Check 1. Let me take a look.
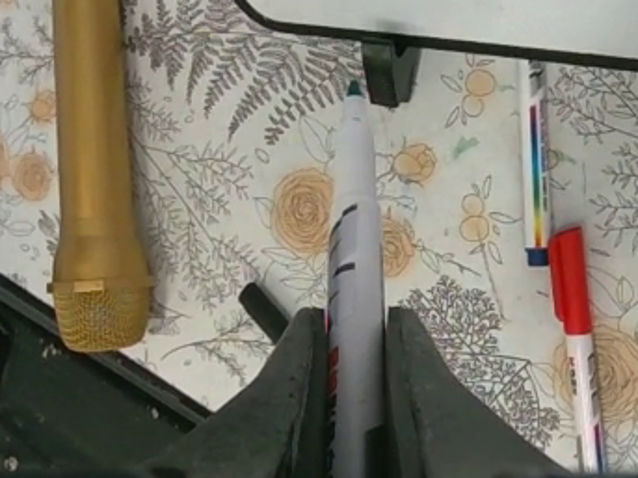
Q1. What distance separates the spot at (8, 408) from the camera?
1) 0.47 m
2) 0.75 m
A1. 1)

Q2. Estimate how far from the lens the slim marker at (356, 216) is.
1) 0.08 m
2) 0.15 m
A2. 2)

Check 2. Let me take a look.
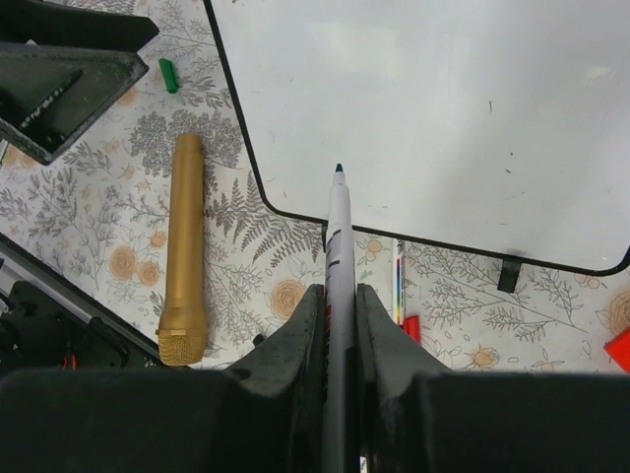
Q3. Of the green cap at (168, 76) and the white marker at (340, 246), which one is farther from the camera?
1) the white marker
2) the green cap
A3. 2)

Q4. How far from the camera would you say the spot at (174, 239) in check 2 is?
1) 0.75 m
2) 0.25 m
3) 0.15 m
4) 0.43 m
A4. 4)

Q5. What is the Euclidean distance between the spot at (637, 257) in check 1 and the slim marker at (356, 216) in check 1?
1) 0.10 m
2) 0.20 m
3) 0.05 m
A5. 2)

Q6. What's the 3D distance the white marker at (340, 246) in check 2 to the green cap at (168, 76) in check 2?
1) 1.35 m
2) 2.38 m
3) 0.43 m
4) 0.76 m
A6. 3)

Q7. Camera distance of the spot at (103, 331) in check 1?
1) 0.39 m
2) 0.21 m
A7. 1)

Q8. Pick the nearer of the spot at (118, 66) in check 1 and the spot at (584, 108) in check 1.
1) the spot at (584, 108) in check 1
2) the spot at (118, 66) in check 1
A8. 1)

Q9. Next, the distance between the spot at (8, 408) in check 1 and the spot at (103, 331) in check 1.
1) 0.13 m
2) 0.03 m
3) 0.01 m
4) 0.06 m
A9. 1)

